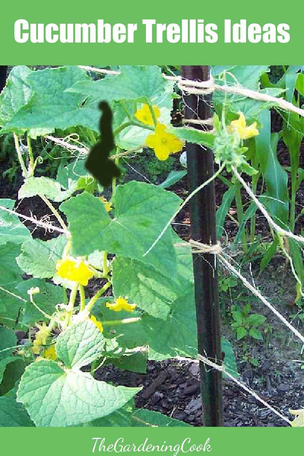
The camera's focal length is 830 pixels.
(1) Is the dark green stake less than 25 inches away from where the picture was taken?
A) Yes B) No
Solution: B
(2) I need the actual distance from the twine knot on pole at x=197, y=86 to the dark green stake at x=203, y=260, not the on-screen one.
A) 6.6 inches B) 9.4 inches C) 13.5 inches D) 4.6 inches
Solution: B
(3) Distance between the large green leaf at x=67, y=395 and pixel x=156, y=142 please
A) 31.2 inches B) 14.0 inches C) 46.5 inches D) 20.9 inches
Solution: B
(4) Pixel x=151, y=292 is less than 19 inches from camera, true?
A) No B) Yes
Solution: A
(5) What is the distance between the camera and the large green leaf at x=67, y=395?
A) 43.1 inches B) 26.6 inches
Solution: A
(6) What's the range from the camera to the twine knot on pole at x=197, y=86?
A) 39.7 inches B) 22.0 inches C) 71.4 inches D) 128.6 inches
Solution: A
